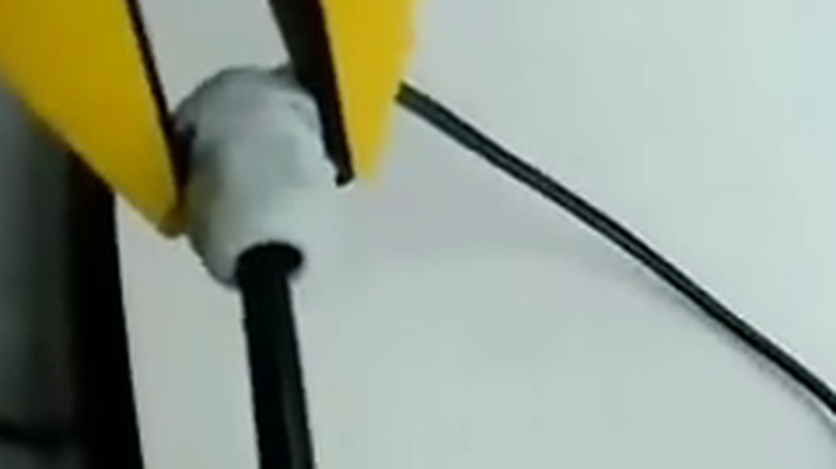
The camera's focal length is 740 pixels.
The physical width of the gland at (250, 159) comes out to two centimetres.
